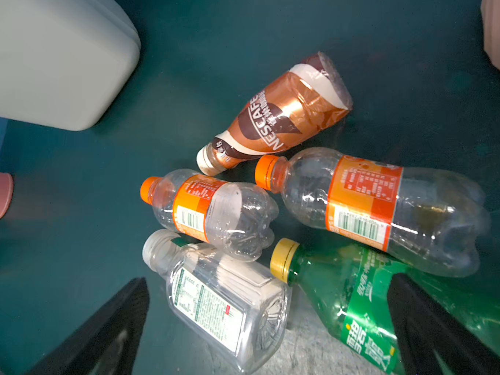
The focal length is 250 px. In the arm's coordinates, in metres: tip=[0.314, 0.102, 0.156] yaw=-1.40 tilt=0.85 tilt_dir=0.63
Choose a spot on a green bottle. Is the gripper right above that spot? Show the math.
Green bottle: at (344, 277)
Spot straight below the gripper: (317, 260)
Offset right in the picture ≈ 0.020 m
Offset up in the picture ≈ -0.008 m
Picture right, in the arm's axes = (cos(yaw), sin(yaw)) = (cos(-1.40), sin(-1.40)) = (0.170, -0.985)
Picture up, in the arm's axes = (-sin(yaw), cos(yaw)) = (0.985, 0.170)
Move = offset right × picture right + offset up × picture up = 0.020 × (0.170, -0.985) + (-0.008) × (0.985, 0.170) = (-0.004, -0.021) m
New position = tip + move = (0.314, 0.102) + (-0.004, -0.021) = (0.310, 0.081) m
Length of the move = √((-0.004)² + (-0.021)²) = 0.021 m
Lined up (within 0.02 m)? 0.021 ≥ 0.02, so no
